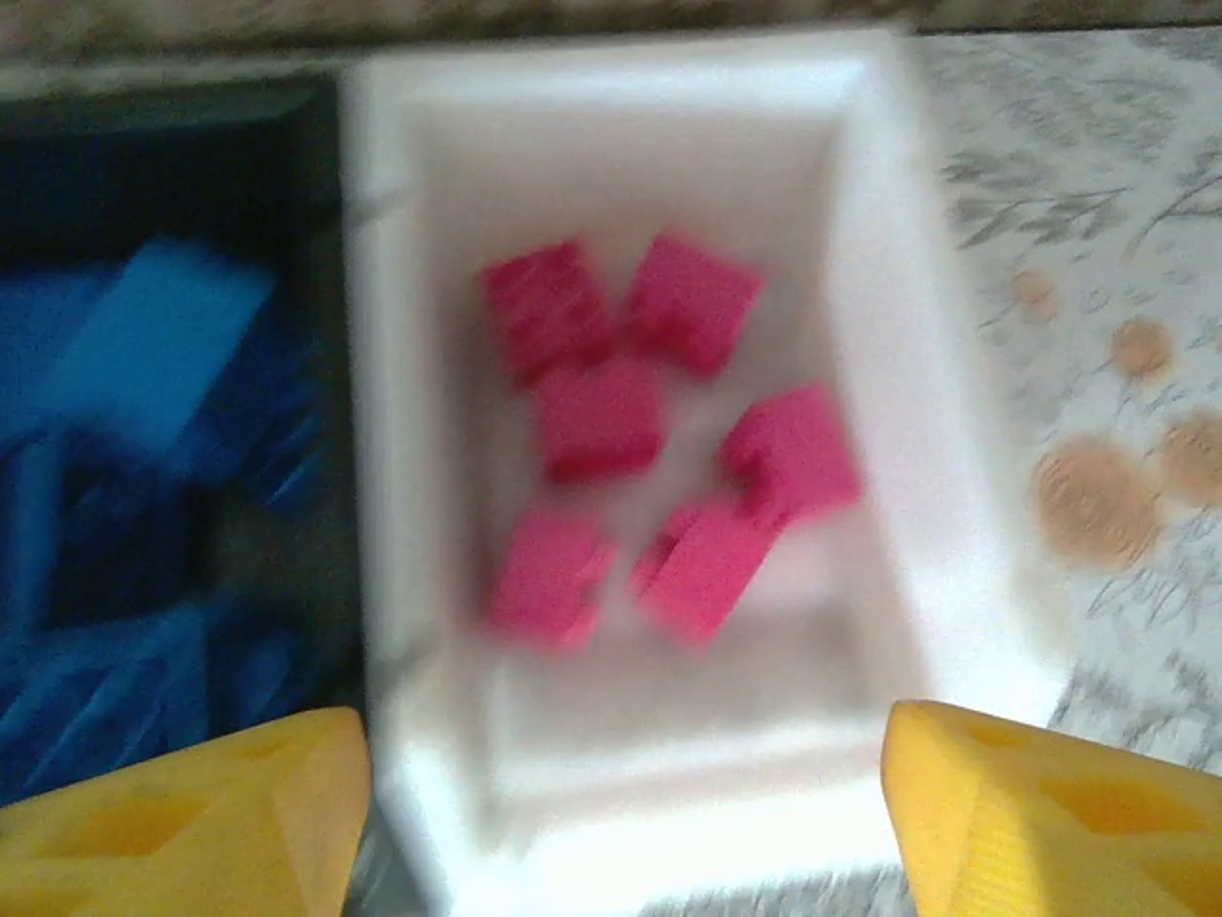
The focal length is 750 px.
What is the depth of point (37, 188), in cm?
16.2
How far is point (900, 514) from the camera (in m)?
0.17
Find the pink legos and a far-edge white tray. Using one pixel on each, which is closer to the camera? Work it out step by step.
Pink legos: pixel (602, 411), depth ≈ 18.7 cm
Far-edge white tray: pixel (917, 478), depth ≈ 15.8 cm
Compare the depths: 15.8 < 18.7
Answer: far-edge white tray
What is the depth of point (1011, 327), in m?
0.23
